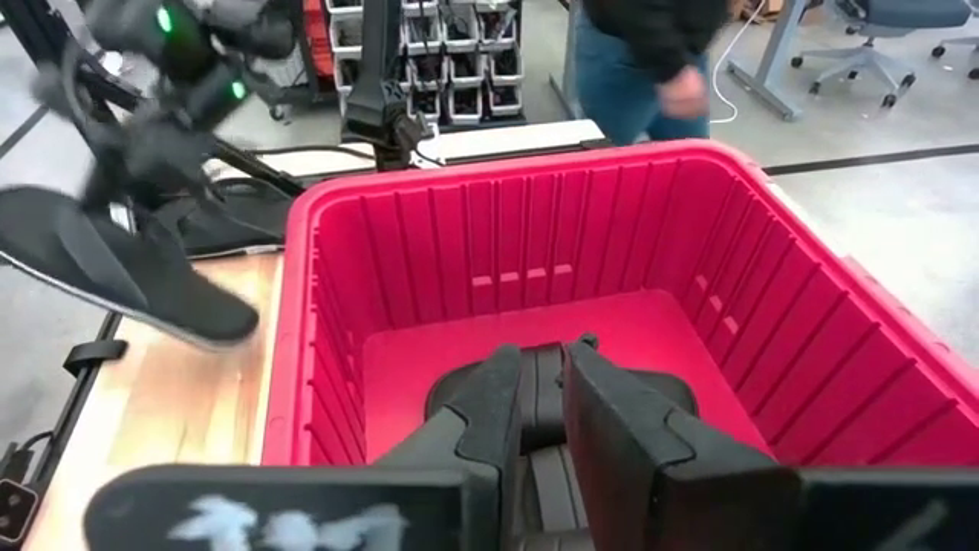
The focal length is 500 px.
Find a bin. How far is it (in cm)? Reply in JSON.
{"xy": [637, 245], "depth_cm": 58.2}
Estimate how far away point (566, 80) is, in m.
3.089
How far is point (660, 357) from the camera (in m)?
0.566
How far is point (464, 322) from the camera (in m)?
0.602
